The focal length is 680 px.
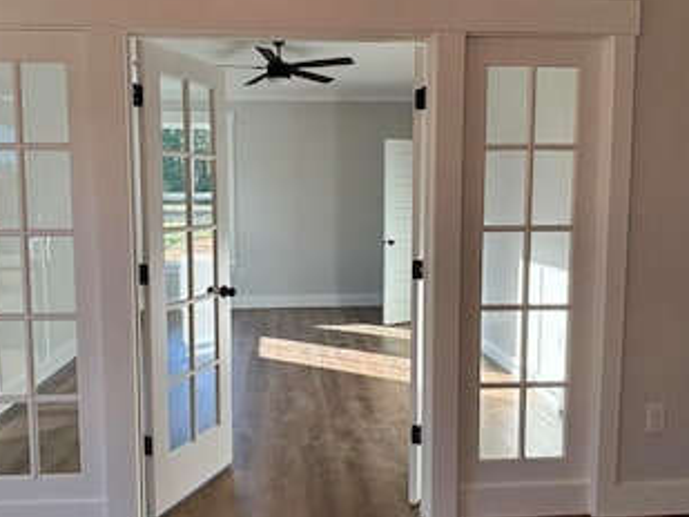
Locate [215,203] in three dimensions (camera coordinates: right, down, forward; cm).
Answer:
(-62, -26, 319)

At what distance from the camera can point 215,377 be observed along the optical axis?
3265mm

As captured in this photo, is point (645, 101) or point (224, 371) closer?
point (645, 101)

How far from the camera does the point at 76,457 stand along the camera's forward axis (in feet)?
9.00

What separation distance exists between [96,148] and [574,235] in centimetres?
196

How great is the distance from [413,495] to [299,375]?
206 centimetres

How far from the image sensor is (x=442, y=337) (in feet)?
9.16

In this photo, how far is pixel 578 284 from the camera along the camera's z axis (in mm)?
2896

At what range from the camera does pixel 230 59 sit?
18.8 feet

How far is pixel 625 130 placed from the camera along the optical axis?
2756mm

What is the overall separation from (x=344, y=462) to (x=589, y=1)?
7.88 feet

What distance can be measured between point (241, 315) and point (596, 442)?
480cm

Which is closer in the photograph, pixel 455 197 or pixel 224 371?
pixel 455 197

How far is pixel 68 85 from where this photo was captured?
2.56 metres

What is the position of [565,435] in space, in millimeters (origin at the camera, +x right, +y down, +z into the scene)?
(952, 765, 2969)

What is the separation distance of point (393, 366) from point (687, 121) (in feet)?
9.81

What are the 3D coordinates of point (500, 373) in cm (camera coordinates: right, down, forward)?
(66, 49, 292)

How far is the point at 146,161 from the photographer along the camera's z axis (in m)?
2.71

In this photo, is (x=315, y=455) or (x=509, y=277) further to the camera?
(x=315, y=455)

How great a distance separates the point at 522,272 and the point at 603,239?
35 centimetres

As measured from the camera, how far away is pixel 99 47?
252 centimetres
